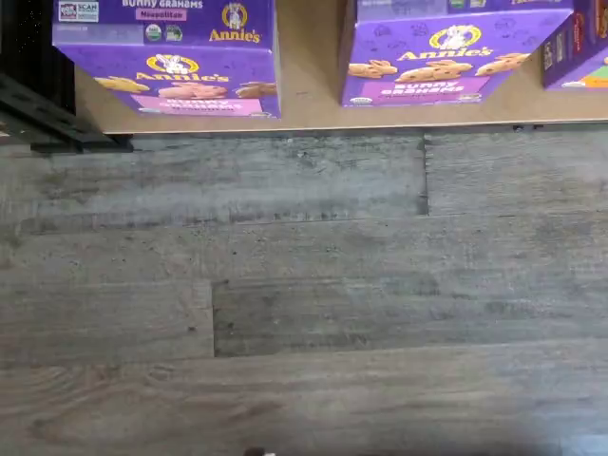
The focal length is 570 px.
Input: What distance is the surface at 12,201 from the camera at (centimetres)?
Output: roughly 62.7cm
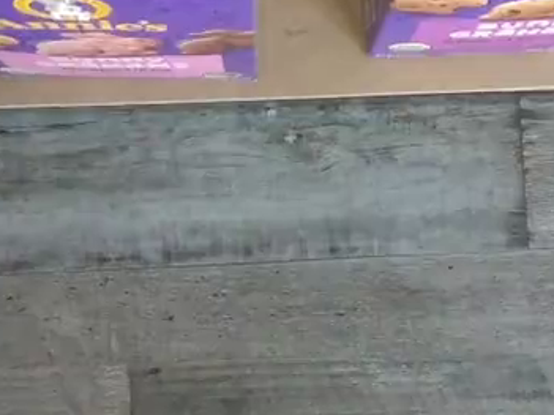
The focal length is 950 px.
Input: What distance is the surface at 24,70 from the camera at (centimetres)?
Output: roughly 47.0cm
